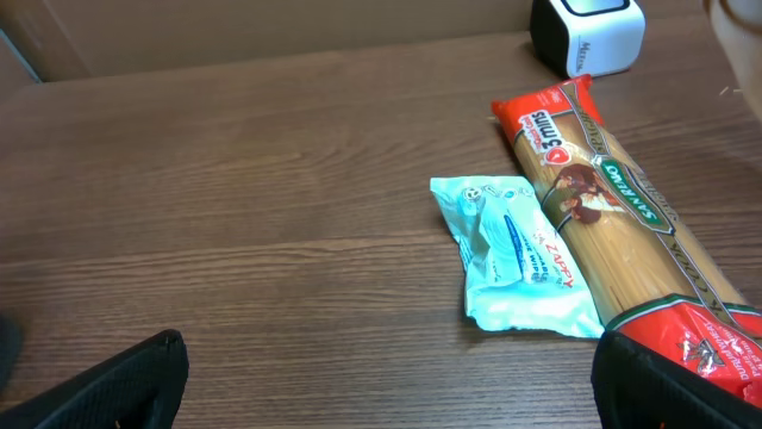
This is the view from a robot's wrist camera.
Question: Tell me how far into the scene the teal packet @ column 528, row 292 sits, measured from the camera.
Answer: 23.5cm.

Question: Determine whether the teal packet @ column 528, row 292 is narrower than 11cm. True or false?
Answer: True.

